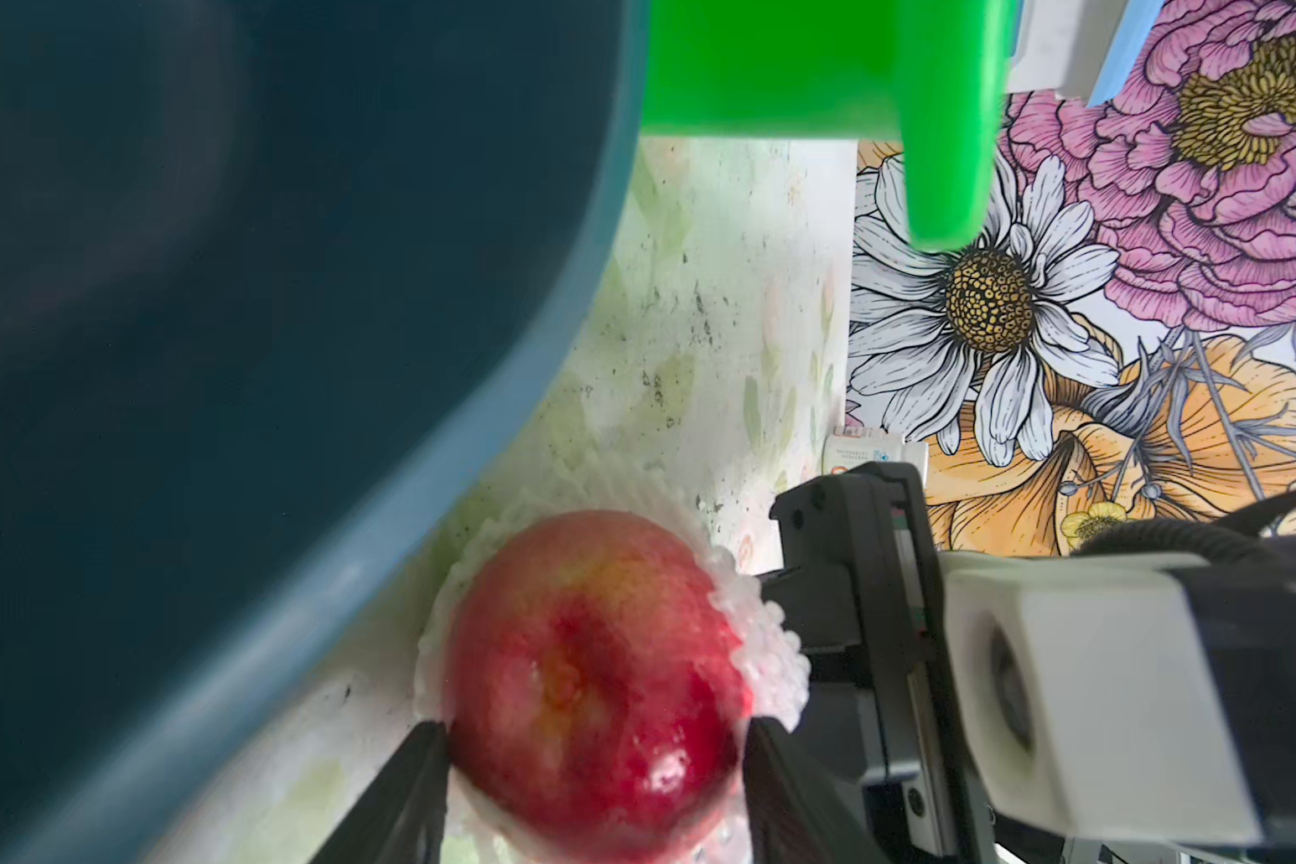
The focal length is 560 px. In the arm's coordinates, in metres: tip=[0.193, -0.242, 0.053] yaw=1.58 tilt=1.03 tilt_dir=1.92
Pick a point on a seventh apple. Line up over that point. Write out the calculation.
Seventh apple: at (592, 674)
Going straight down, the gripper lands at: (603, 754)
Offset right in the image ≈ 0.001 m
Offset up in the image ≈ 0.012 m
Image right, in the arm's axes = (cos(yaw), sin(yaw)) = (cos(1.58), sin(1.58)) = (-0.009, 1.000)
Image up, in the arm's axes = (-sin(yaw), cos(yaw)) = (-1.000, -0.009)
Move = offset right × image right + offset up × image up = 0.001 × (-0.009, 1.000) + 0.012 × (-1.000, -0.009) = (-0.012, 0.001) m
Goal = tip + move = (0.193, -0.242) + (-0.012, 0.001) = (0.181, -0.241) m
Length of the move = √((-0.012)² + 0.001²) = 0.012 m
Lined up before moving (within 0.02 m)? 0.012 < 0.02, so yes
